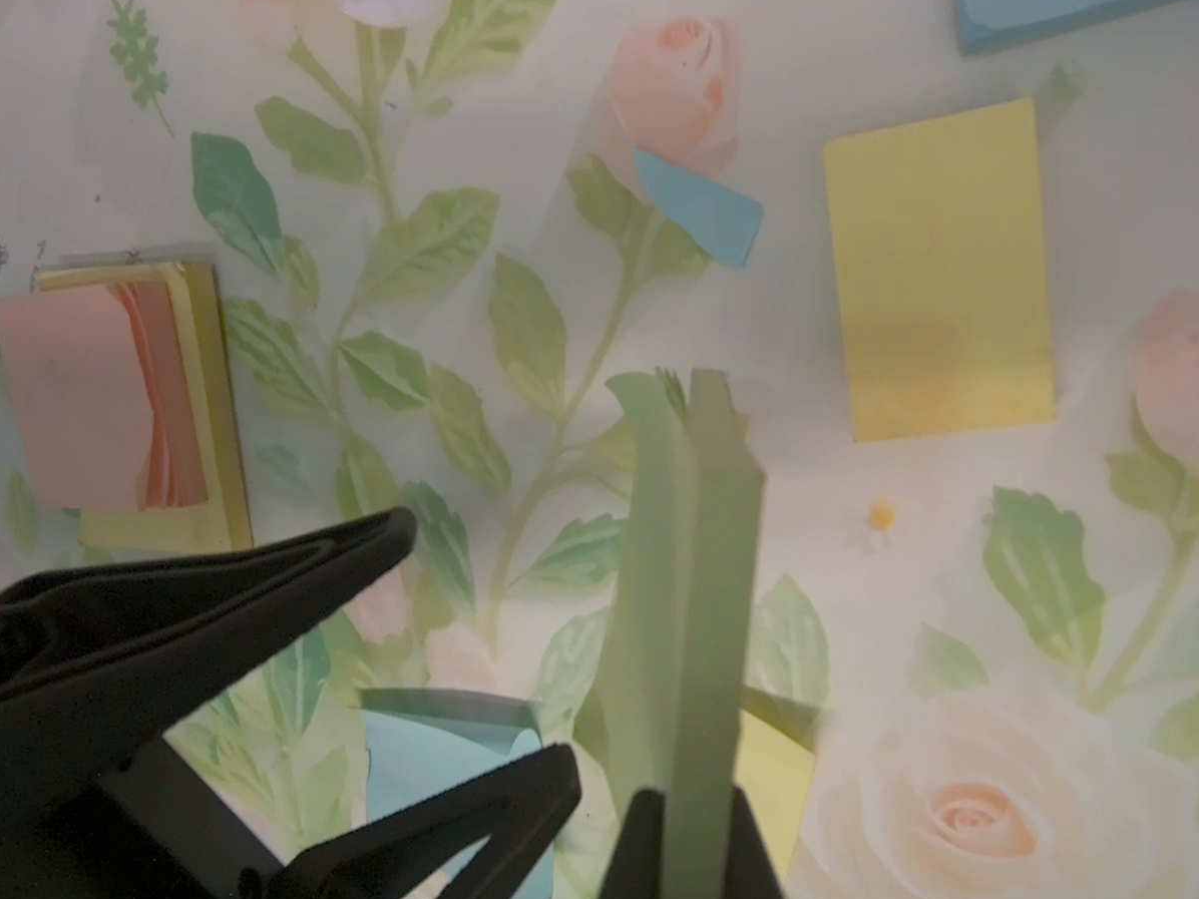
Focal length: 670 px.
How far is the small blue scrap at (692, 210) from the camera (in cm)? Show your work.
Actual size ≈ 3.7 cm
Edge pixels: (645, 189), (755, 238)
Size in pixels = √((755 - 645)² + (238 - 189)²) = 120 px
Depth = focal length × actual size / size in pixels = 670 × 3.7 / 120 = 20.7 cm
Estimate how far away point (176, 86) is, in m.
0.243
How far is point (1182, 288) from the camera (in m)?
0.176
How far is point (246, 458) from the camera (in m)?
0.262
